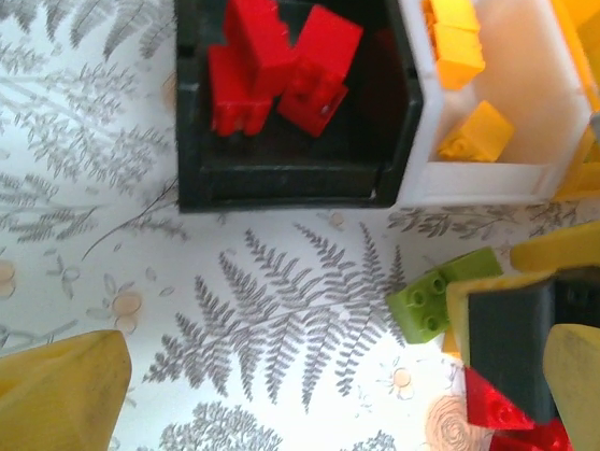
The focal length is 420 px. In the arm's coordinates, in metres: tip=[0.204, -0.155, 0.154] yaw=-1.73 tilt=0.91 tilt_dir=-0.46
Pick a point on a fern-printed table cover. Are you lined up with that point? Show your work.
Fern-printed table cover: at (266, 346)
Spot straight below the gripper: (238, 360)
Gap right in the picture ≈ 0.014 m
Gap up in the picture ≈ 0.006 m
Picture right, in the arm's axes = (cos(yaw), sin(yaw)) = (cos(-1.73), sin(-1.73)) = (-0.159, -0.987)
Picture up, in the arm's axes = (-sin(yaw), cos(yaw)) = (0.987, -0.159)
Move = gap right * picture right + gap up * picture up = 0.014 * (-0.159, -0.987) + 0.006 * (0.987, -0.159) = (0.004, -0.015) m
New position = tip + move = (0.204, -0.155) + (0.004, -0.015) = (0.208, -0.170) m
Distance to move = sqrt(0.004^2 + (-0.015)^2) = 0.016 m
Lined up (within 0.02 m)? 0.016 < 0.02, so yes
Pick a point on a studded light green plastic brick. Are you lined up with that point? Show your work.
Studded light green plastic brick: at (418, 306)
Spot straight below the gripper: (238, 360)
Gap right in the picture ≈ 0.095 m
Gap up in the picture ≈ 0.027 m
Picture right, in the arm's axes = (cos(yaw), sin(yaw)) = (cos(-1.73), sin(-1.73)) = (-0.159, -0.987)
Picture up, in the arm's axes = (-sin(yaw), cos(yaw)) = (0.987, -0.159)
Move = gap right * picture right + gap up * picture up = 0.095 * (-0.159, -0.987) + 0.027 * (0.987, -0.159) = (0.012, -0.098) m
New position = tip + move = (0.204, -0.155) + (0.012, -0.098) = (0.216, -0.253) m
Distance to move = sqrt(0.012^2 + (-0.098)^2) = 0.099 m
Lined up (within 0.02 m)? 0.099 >= 0.02, so no
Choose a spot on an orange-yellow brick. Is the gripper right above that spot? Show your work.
Orange-yellow brick: at (481, 138)
Spot straight below the gripper: (238, 360)
Gap right in the picture ≈ 0.144 m
Gap up in the picture ≈ 0.137 m
Picture right, in the arm's axes = (cos(yaw), sin(yaw)) = (cos(-1.73), sin(-1.73)) = (-0.159, -0.987)
Picture up, in the arm's axes = (-sin(yaw), cos(yaw)) = (0.987, -0.159)
Move = gap right * picture right + gap up * picture up = 0.144 * (-0.159, -0.987) + 0.137 * (0.987, -0.159) = (0.112, -0.164) m
New position = tip + move = (0.204, -0.155) + (0.112, -0.164) = (0.316, -0.319) m
Distance to move = sqrt(0.112^2 + (-0.164)^2) = 0.199 m
Lined up (within 0.02 m)? 0.199 >= 0.02, so no
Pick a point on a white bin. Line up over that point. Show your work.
White bin: at (529, 80)
Spot straight below the gripper: (238, 360)
Gap right in the picture ≈ 0.177 m
Gap up in the picture ≈ 0.178 m
Picture right, in the arm's axes = (cos(yaw), sin(yaw)) = (cos(-1.73), sin(-1.73)) = (-0.159, -0.987)
Picture up, in the arm's axes = (-sin(yaw), cos(yaw)) = (0.987, -0.159)
Move = gap right * picture right + gap up * picture up = 0.177 * (-0.159, -0.987) + 0.178 * (0.987, -0.159) = (0.148, -0.203) m
New position = tip + move = (0.204, -0.155) + (0.148, -0.203) = (0.352, -0.358) m
Distance to move = sqrt(0.148^2 + (-0.203)^2) = 0.251 m
Lined up already (within 0.02 m)? 0.251 >= 0.02, so no
